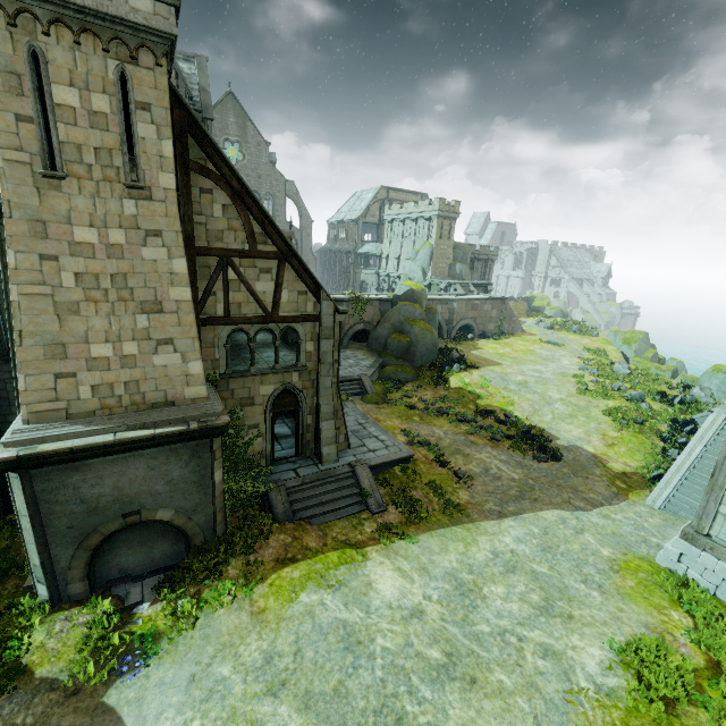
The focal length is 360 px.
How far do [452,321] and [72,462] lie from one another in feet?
125

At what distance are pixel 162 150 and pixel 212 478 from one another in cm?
936

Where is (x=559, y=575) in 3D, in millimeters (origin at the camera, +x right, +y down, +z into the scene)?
(6866, 7420, 12664)

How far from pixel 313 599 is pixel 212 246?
11.7 m

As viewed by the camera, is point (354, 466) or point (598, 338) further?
point (598, 338)

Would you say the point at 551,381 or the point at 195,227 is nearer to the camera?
the point at 195,227

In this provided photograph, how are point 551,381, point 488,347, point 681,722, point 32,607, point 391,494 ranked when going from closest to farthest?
point 681,722
point 32,607
point 391,494
point 551,381
point 488,347

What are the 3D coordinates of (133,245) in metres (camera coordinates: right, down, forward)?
(-5.98, -3.06, 9.45)

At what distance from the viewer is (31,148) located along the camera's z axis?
8.10 meters

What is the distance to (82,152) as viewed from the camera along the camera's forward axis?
8531mm

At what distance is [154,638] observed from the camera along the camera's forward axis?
32.0 feet

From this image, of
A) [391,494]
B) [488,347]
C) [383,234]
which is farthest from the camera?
[383,234]

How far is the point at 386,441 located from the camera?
1855 centimetres

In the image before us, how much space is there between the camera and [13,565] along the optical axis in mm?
11031

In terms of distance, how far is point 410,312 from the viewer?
113 ft

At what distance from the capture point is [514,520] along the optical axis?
15297 millimetres

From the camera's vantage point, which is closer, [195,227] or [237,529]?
[195,227]

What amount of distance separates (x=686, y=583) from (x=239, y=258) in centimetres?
1916

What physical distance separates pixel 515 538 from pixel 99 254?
1668 centimetres

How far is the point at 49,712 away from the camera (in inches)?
316

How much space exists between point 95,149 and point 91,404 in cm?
636

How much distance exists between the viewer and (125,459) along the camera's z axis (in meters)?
10.1

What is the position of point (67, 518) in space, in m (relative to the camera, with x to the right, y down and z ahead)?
(-7.99, 4.22, 9.82)
